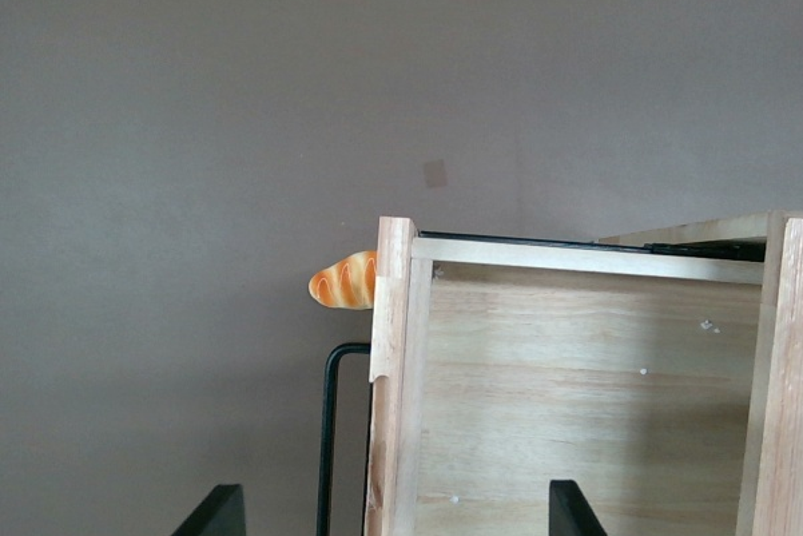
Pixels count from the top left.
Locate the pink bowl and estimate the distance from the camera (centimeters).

I can't see the pink bowl here.

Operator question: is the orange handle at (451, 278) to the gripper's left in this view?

I can't find the orange handle in this picture.

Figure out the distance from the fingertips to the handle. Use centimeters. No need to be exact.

20 centimeters

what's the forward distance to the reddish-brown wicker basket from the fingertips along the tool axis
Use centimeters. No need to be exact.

I can't tell, because I don't see any reddish-brown wicker basket.

